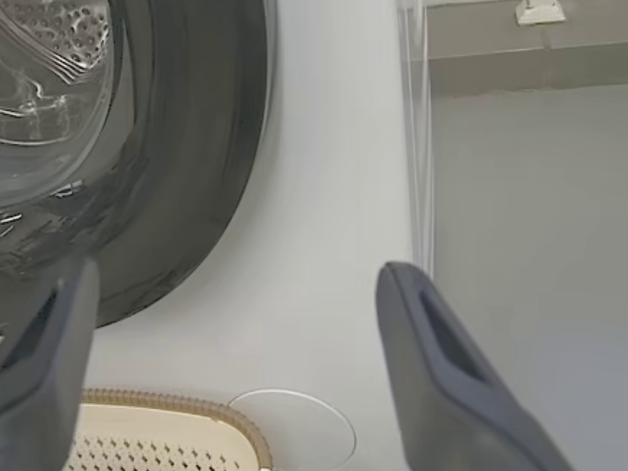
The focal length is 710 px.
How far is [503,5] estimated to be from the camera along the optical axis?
1.214 m

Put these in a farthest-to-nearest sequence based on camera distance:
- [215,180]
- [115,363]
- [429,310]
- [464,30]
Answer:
[464,30], [115,363], [215,180], [429,310]

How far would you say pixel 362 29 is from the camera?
360mm

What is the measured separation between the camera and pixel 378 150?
40.1 centimetres

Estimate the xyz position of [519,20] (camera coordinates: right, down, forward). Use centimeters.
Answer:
(33.2, -35.0, 116.9)

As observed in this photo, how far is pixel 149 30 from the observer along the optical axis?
1.141ft

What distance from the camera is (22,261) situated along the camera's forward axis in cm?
46.1

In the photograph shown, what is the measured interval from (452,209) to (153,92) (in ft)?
1.965

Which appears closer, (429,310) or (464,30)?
(429,310)

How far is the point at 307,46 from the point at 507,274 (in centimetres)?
50.3

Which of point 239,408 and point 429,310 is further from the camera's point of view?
point 239,408

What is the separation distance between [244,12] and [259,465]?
302mm

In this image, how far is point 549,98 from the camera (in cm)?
112.0

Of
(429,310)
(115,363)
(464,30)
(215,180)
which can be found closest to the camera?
(429,310)

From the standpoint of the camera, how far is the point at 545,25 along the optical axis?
1.167 m

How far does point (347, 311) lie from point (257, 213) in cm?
9.3

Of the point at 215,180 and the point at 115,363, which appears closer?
the point at 215,180

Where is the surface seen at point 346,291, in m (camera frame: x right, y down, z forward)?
(0.020, 0.036, 0.469)

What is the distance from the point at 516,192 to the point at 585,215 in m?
0.089

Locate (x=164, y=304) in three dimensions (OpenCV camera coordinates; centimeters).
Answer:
(-10.7, 5.0, 50.6)

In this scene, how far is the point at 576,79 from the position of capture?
3.723 ft

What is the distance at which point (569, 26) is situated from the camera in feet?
3.816

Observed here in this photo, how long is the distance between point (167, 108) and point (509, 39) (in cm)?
89.0
